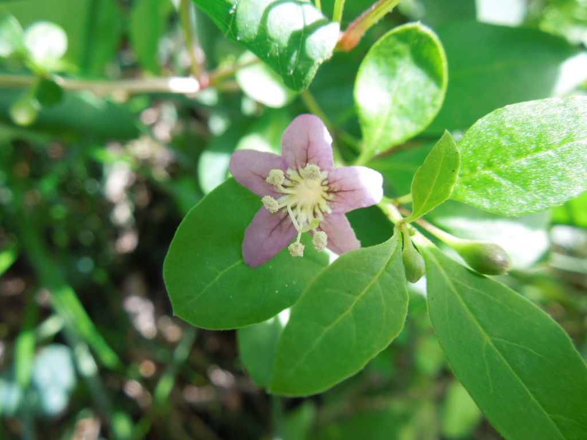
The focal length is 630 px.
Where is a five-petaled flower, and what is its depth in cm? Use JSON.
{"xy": [302, 193], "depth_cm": 6.5}
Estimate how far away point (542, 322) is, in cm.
5.6
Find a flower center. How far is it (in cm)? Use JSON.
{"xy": [301, 202], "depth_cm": 6.5}
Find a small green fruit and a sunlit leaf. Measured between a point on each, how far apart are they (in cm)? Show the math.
Small green fruit: pixel (484, 256), depth ≈ 5.7 cm
Sunlit leaf: pixel (342, 320), depth ≈ 5.3 cm
Gap across the image ≈ 1.4 cm
Depth gap = 5.7 - 5.3 = 0.4 cm
Straight-line distance = √(gap across the image² + depth gap²) = √(1.4² + 0.4²) = 1.5 cm
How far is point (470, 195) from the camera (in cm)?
6.0
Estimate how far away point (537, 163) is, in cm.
5.7
